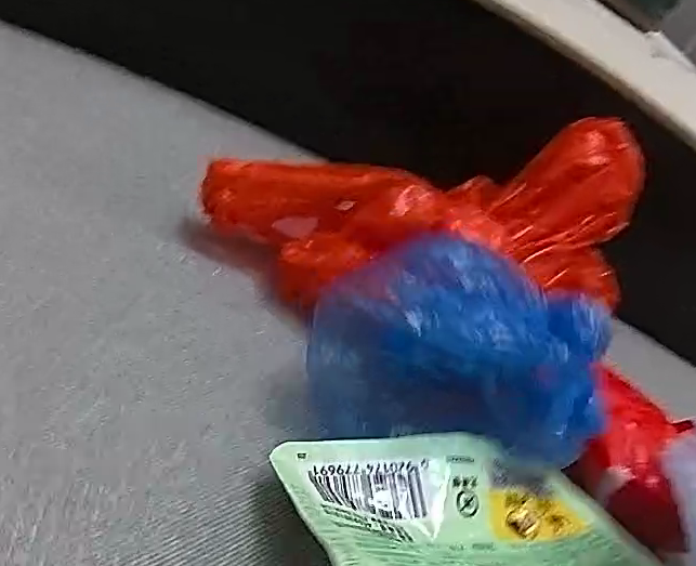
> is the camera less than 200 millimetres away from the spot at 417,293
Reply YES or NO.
YES
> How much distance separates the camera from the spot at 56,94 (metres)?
0.236 metres, roughly.
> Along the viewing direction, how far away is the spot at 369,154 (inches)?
It's roughly 10.9 inches from the lens.
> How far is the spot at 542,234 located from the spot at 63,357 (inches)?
The distance is about 5.6 inches.
